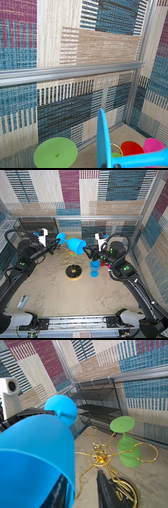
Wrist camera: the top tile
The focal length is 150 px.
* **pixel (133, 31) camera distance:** 27.6in
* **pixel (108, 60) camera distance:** 26.4in
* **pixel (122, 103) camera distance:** 34.7in
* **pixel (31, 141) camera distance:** 22.6in
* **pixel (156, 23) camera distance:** 28.0in
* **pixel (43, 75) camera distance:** 17.8in
